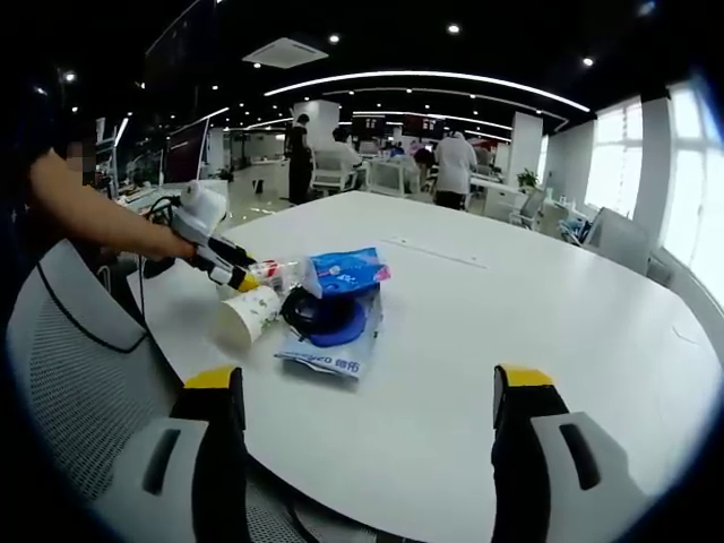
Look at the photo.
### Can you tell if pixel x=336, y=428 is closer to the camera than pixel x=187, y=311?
yes

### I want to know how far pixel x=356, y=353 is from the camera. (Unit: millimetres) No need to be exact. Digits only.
287

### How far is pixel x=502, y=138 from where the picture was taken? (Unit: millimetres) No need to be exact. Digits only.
4692

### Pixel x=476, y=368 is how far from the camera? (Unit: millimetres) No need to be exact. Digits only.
279

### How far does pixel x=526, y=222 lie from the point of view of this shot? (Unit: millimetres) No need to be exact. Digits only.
2308

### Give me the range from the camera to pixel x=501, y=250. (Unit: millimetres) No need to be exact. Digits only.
678

